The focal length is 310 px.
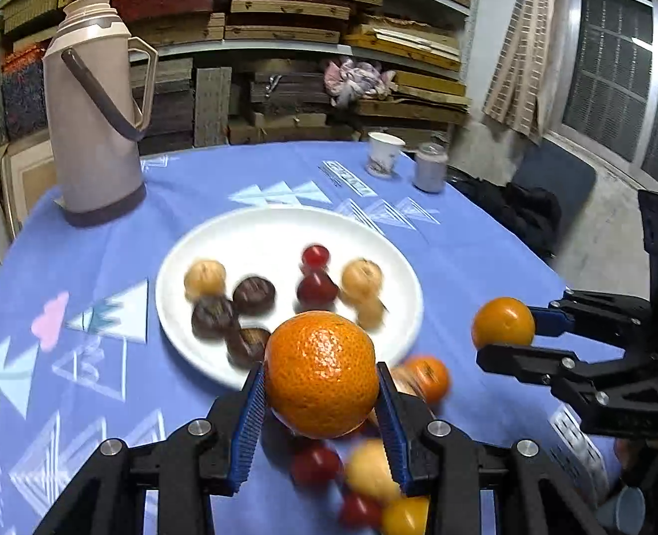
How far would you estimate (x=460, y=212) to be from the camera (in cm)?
53.9

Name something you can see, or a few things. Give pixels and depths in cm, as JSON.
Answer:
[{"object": "large pebbly orange", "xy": [322, 374], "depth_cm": 8.9}, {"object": "beige thermos", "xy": [93, 118], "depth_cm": 29.6}, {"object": "blue-clothed worktop", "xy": [469, 262], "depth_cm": 40.9}, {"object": "small jar", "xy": [430, 168], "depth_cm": 55.6}, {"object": "white plate", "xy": [270, 232], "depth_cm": 37.3}, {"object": "paper cup", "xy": [384, 155], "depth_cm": 58.4}]

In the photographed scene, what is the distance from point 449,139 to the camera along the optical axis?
1.706 metres

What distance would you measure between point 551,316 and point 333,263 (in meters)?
0.244

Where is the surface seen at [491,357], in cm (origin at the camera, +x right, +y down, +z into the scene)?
(8.2, 4.4, 13.4)

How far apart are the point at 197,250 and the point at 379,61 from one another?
60.64 inches

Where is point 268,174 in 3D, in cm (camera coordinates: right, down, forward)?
(-11.5, -17.9, 56.1)

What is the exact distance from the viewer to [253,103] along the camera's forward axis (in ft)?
4.219

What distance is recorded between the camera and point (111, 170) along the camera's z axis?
36.3cm

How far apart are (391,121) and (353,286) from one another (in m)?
1.447

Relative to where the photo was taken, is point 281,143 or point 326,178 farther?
point 281,143

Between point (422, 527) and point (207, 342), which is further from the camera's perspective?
point (207, 342)

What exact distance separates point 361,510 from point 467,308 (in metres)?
0.260

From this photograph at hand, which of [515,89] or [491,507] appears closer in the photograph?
[491,507]

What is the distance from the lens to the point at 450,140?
1.752m

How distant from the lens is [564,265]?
1215 millimetres

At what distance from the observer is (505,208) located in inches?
43.95

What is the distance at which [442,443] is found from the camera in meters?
0.067
